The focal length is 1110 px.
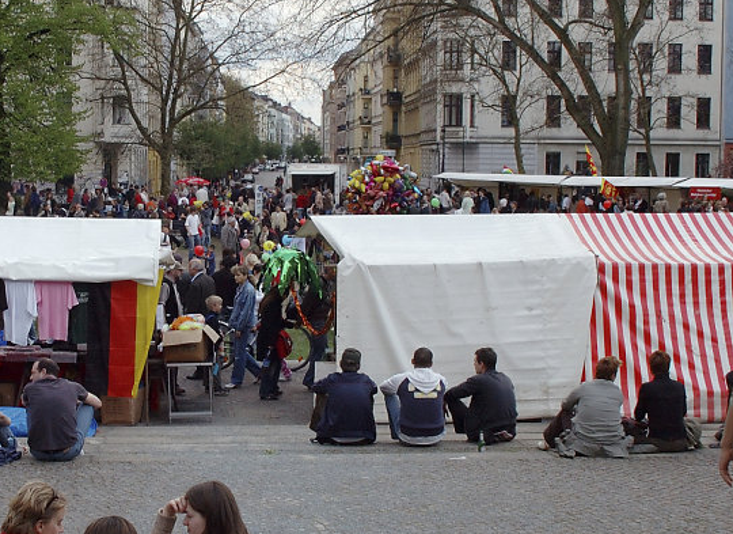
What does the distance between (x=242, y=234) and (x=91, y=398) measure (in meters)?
18.0

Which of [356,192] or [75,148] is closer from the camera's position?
[356,192]

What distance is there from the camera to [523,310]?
13.0m

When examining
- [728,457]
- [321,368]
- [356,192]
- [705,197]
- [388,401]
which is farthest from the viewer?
[705,197]

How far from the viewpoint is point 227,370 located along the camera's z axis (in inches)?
633

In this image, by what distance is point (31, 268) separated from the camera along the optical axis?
487 inches

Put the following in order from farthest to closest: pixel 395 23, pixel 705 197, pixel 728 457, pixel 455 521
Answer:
pixel 705 197 > pixel 395 23 > pixel 455 521 > pixel 728 457

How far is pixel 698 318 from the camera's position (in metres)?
13.3

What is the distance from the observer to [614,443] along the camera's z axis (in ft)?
34.9

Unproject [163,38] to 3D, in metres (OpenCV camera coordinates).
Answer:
(-8.93, -10.03, 48.73)

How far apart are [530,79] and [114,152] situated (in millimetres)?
24429

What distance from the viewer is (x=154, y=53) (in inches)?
1778

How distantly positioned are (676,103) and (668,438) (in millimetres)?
58138

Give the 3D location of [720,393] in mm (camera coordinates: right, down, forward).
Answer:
(3986, 1440, 13045)

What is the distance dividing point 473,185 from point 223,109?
456 inches

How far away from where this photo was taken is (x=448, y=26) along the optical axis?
3095cm

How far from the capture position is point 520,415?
42.6ft

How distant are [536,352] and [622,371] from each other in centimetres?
100

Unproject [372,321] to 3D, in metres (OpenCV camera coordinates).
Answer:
(0.06, 0.61, 12.60)

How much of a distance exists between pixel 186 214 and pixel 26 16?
787 cm

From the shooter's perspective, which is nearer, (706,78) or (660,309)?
(660,309)

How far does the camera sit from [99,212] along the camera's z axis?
3612 cm

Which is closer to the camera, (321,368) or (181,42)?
(321,368)
